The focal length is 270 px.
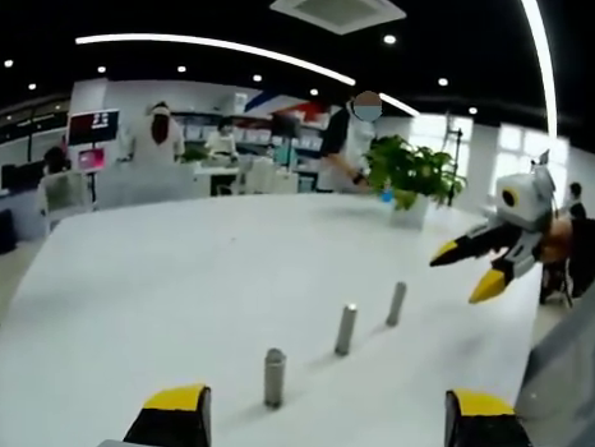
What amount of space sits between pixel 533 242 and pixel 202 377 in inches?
15.76

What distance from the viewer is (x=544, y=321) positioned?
1566mm

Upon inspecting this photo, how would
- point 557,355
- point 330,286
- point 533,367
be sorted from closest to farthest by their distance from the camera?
point 557,355 → point 533,367 → point 330,286

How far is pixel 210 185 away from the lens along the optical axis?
117.14 inches

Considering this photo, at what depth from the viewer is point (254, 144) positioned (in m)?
5.034

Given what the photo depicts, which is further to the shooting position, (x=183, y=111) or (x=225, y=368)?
(x=183, y=111)

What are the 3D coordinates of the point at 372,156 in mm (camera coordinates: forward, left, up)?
(1002, -280, 266)

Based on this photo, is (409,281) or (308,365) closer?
(308,365)

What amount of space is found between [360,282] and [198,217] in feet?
1.922

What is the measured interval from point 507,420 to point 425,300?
0.369m

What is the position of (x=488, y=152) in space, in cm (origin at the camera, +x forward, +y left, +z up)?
(372.3, -319.6, 137.6)

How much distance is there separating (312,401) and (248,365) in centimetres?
7.4

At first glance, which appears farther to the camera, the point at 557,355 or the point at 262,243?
the point at 262,243

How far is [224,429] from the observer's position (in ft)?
0.518

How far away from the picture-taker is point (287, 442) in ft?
0.497

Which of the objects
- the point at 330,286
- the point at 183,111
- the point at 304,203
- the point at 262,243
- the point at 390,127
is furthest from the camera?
the point at 390,127

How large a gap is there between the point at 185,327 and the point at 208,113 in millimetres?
5075

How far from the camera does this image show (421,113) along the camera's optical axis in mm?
4660

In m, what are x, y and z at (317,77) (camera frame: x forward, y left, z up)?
(5.074, -0.303, 3.078)

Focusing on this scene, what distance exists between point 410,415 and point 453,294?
0.307 metres

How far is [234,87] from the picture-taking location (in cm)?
467.2

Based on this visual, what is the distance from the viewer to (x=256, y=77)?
4.743 m

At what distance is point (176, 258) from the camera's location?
485 mm
